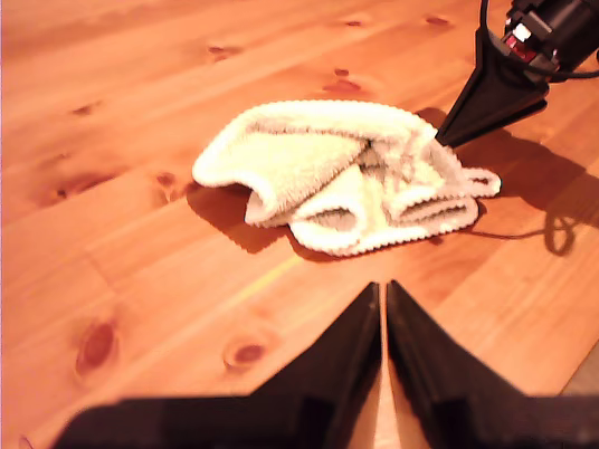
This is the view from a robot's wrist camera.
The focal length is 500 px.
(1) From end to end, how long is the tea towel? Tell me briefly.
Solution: It measures roughly 233 millimetres.
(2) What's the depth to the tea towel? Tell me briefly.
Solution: It's about 371 millimetres away.
